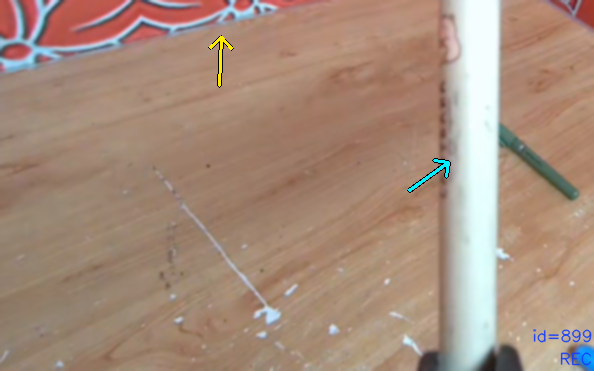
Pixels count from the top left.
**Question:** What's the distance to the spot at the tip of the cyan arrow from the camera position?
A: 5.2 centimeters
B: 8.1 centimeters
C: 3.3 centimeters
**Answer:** B

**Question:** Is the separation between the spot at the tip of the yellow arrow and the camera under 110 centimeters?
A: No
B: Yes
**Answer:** B

